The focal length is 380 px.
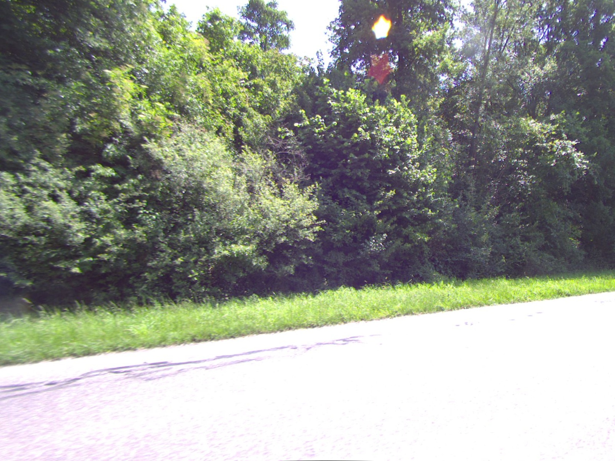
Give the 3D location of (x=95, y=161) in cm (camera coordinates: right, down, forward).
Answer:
(-454, -142, 843)

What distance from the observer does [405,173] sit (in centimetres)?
1115

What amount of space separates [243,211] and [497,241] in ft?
34.0

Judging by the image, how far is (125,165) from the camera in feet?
28.1

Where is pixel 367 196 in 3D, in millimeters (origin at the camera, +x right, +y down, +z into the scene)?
(1849, -1002, 11500)

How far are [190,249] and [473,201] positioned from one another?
11730mm

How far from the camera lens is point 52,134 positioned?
8.96 meters

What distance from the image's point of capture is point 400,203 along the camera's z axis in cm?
1117

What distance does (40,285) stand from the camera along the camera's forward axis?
6.97 feet

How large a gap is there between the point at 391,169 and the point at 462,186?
5.98m

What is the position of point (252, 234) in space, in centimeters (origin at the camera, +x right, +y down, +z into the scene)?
(-129, 9, 905)

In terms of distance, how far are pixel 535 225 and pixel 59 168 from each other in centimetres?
1802

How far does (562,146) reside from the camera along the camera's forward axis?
14308 mm

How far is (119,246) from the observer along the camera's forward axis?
747cm

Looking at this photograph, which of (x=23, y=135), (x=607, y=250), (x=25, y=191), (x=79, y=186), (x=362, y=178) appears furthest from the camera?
(x=607, y=250)

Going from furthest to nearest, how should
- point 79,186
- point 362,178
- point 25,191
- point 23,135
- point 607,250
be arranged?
1. point 607,250
2. point 362,178
3. point 23,135
4. point 79,186
5. point 25,191

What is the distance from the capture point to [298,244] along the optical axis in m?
10.0

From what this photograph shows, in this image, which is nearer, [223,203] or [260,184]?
[223,203]

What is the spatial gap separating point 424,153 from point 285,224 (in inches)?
267

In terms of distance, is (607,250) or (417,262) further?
(607,250)

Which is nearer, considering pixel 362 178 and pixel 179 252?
pixel 179 252

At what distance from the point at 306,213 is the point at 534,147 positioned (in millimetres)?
14804

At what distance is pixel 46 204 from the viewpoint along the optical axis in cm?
641
